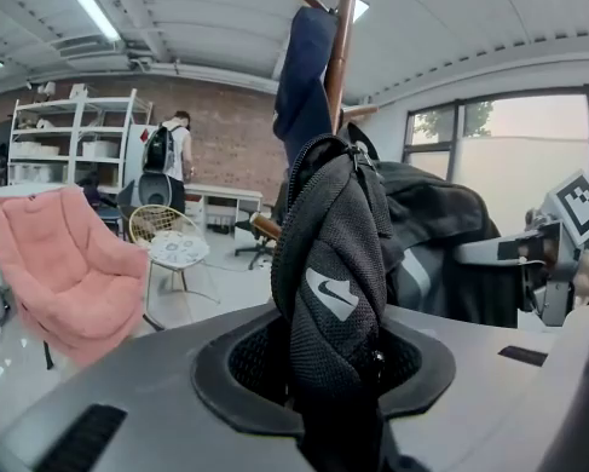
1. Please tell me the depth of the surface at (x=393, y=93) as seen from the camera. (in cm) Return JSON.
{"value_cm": 217.1}
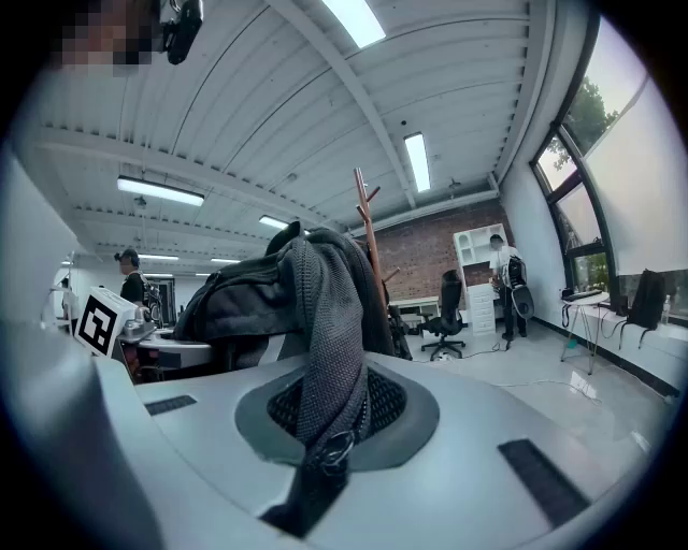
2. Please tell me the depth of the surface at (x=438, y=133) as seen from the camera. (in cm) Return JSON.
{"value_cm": 154.1}
